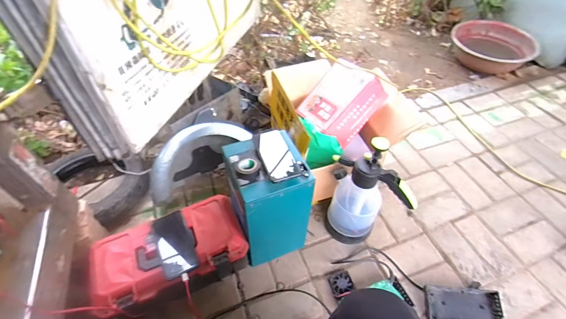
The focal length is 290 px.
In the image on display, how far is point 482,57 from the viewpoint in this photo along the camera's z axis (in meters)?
1.430

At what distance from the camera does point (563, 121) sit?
1.152 meters

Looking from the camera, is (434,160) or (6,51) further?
(434,160)

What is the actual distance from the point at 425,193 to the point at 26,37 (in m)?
1.073

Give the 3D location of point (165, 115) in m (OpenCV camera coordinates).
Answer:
(-0.306, -0.113, 0.759)

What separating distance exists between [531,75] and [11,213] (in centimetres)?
198.8

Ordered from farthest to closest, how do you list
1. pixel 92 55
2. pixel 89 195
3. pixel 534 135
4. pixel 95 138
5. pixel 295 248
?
pixel 534 135 > pixel 89 195 > pixel 295 248 > pixel 95 138 > pixel 92 55

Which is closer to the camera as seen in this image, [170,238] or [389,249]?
[170,238]

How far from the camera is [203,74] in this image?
0.890 m

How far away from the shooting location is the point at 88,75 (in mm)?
539

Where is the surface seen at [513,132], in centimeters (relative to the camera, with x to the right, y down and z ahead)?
(90.4, -10.8, 115.0)

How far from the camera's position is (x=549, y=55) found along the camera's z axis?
1.386 meters

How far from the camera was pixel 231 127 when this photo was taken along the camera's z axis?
40.35 inches

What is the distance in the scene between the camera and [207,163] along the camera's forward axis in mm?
1053

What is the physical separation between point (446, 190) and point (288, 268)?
581 mm

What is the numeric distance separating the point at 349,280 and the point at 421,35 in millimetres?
1508

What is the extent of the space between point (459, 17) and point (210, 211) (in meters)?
1.712

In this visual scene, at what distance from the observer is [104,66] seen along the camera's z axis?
0.555 m

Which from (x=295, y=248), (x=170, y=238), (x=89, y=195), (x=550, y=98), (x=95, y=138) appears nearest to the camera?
(x=95, y=138)

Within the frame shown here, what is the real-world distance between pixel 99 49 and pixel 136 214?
590mm

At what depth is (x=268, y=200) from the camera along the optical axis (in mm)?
641

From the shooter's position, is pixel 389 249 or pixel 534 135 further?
pixel 534 135

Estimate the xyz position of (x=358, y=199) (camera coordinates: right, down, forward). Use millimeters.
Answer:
(217, 115, 837)
